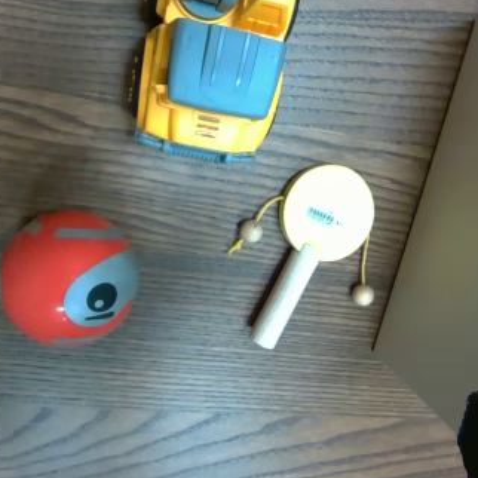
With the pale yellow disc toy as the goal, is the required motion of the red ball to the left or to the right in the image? right
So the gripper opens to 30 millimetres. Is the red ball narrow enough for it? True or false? false
